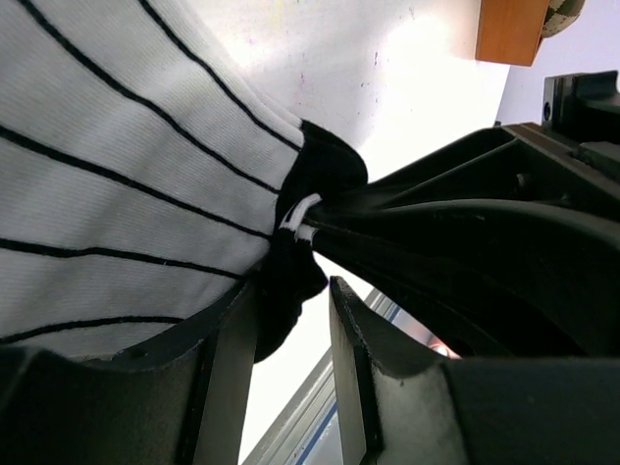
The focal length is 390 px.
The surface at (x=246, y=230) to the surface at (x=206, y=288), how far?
2.5 cm
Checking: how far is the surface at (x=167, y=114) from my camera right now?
9.7 cm
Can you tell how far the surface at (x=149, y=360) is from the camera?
6.6 cm
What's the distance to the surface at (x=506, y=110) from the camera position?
61.8 cm
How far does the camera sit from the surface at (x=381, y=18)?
17.7 cm
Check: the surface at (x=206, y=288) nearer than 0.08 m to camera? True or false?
false
